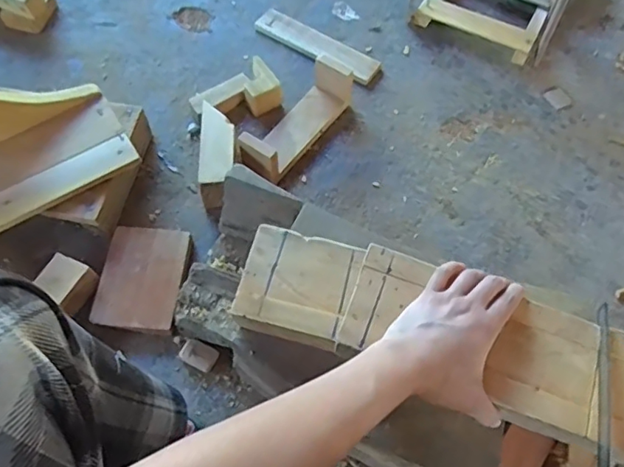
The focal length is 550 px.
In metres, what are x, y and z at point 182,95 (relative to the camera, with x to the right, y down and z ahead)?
(-0.220, -0.235, 0.932)

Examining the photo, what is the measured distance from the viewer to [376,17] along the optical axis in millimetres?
1025

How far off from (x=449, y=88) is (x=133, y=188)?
0.55 m

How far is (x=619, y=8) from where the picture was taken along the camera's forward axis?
1.05 metres

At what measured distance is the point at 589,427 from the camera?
1.463ft

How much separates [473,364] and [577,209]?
1.638ft

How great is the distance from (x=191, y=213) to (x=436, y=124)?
42.3cm

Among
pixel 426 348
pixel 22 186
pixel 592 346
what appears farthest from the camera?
pixel 22 186

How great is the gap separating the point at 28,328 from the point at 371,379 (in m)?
0.22

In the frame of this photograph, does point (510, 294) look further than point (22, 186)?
No

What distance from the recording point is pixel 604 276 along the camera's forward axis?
0.78 metres

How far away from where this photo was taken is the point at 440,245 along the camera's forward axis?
800mm

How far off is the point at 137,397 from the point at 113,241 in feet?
1.28

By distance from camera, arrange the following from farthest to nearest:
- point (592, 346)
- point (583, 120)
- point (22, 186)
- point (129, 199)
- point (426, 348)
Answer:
1. point (583, 120)
2. point (129, 199)
3. point (22, 186)
4. point (592, 346)
5. point (426, 348)

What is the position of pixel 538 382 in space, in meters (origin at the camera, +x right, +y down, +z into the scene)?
(0.192, 0.126, 0.464)

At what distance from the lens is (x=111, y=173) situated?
0.75 m

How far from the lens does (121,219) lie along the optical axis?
81.0 centimetres

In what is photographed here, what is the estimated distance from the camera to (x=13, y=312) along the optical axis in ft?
0.80

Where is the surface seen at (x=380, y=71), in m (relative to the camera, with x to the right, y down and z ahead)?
(0.118, -0.282, 0.951)

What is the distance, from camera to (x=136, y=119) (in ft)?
2.68

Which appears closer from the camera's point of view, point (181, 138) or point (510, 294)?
point (510, 294)

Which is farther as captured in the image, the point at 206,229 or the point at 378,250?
the point at 206,229

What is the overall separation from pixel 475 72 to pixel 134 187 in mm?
610
